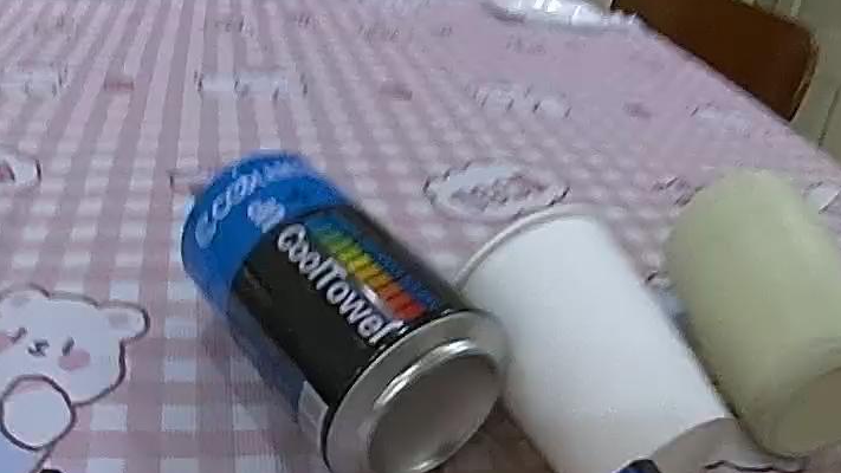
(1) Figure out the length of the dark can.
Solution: Roughly 4.8 inches.
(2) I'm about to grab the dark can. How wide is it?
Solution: It measures about 2.3 inches.
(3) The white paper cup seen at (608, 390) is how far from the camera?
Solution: About 7.8 inches.
